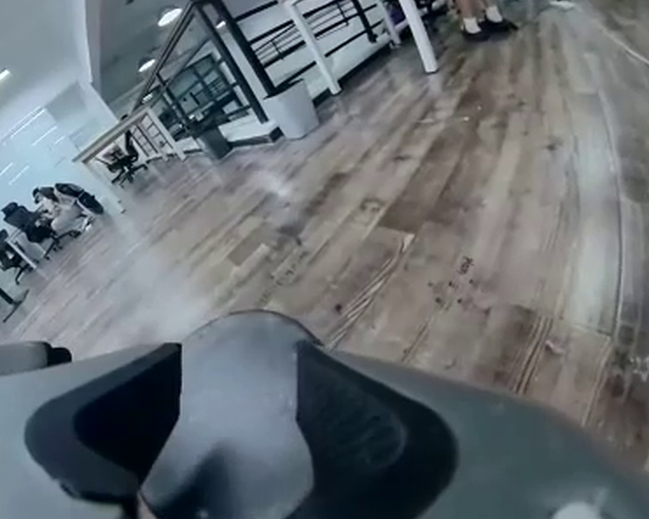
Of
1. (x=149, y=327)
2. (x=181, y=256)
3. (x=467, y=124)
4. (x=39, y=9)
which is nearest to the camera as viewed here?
(x=149, y=327)

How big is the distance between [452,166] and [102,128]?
19.048 ft

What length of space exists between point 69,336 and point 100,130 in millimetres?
4960

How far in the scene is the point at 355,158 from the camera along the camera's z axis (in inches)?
37.25

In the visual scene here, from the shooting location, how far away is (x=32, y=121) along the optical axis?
236.1 cm

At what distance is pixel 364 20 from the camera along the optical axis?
2.011 m

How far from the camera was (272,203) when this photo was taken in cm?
96.6

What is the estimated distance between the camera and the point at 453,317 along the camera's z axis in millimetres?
455

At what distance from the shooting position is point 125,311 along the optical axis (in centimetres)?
83.5

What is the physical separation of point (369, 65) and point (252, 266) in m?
2.146

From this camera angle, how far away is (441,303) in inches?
18.90

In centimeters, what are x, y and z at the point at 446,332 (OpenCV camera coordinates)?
(20.2, 12.1, 44.2)

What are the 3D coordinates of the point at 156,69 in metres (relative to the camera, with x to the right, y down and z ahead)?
(-1.497, -1.817, 1.718)

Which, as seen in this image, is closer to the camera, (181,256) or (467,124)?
(467,124)

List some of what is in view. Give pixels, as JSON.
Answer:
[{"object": "basket", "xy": [238, 378]}]

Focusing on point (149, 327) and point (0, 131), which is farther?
point (0, 131)

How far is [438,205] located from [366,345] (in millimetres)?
371

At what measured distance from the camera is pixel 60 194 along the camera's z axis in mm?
2348
